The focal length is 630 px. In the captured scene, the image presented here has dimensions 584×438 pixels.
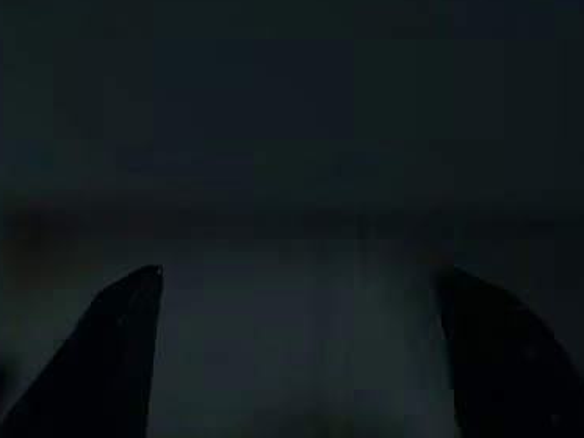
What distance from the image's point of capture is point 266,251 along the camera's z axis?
85.2cm

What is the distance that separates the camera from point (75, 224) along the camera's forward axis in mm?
812

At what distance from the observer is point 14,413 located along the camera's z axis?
75 mm

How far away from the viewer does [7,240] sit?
811 mm

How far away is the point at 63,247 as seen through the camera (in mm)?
822
